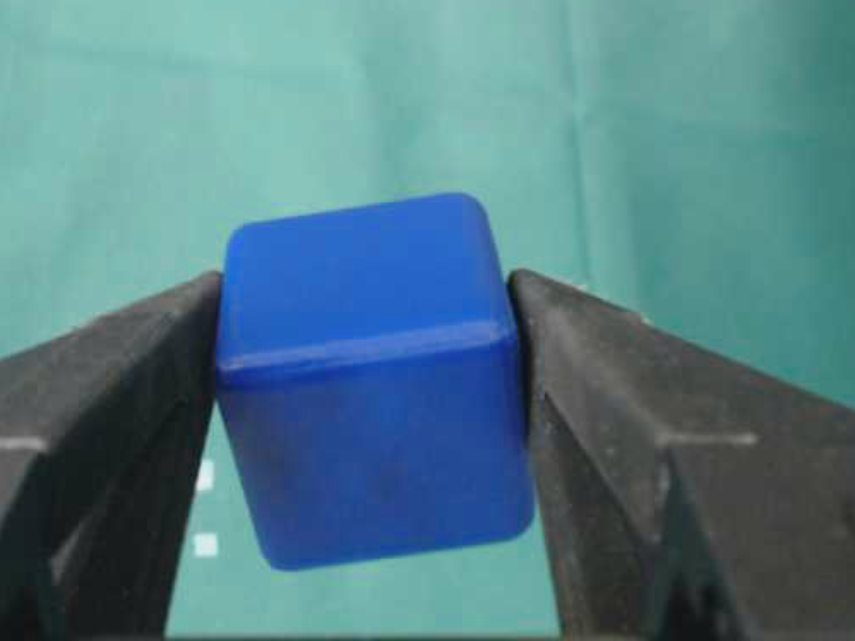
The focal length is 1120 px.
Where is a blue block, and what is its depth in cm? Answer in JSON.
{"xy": [370, 391], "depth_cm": 14.0}
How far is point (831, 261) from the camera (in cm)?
48.6
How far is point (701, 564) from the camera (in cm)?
8.1
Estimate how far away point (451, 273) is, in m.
0.146
